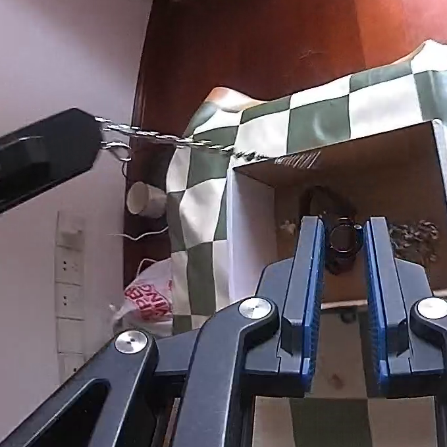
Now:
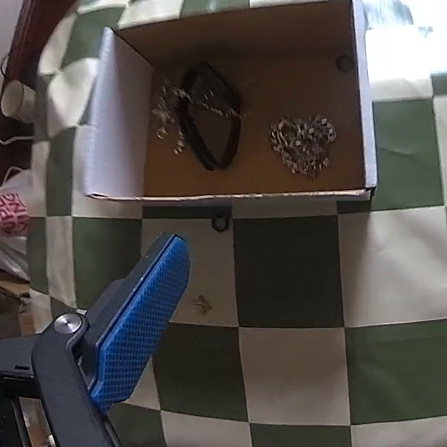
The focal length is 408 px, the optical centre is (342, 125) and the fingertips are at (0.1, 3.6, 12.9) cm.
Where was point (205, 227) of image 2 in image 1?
[335, 319]
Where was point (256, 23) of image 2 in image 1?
[358, 149]
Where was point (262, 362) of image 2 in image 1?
[387, 425]
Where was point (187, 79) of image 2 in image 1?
[305, 200]
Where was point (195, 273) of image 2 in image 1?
[327, 357]
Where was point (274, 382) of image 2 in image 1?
[398, 441]
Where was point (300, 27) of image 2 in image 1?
[395, 147]
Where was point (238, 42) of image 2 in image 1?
[345, 163]
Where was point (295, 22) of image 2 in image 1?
[390, 144]
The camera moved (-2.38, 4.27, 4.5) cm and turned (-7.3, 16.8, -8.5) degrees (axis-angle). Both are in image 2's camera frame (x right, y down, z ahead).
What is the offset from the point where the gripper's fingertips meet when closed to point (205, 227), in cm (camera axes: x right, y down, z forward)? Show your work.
Same point in image 1: (335, 319)
Lens distortion: too large to triangulate
Depth ≈ 27.8 cm
Right of the camera ≈ -9.9 cm
Down from the camera ≈ 7.4 cm
Offset = (right, down, depth) - fingertips = (-9.9, 7.4, 27.8) - (0.1, 3.6, 12.9) = (-10.0, 3.8, 14.9) cm
Between the fingers? no
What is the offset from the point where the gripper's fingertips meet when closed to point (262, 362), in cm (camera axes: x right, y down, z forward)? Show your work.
Same point in image 1: (387, 425)
Lens distortion: too large to triangulate
Depth ≈ 25.0 cm
Right of the camera ≈ -5.7 cm
Down from the camera ≈ 16.8 cm
Offset = (right, down, depth) - fingertips = (-5.7, 16.8, 25.0) - (0.1, 3.6, 12.9) = (-5.8, 13.2, 12.1) cm
Between the fingers? no
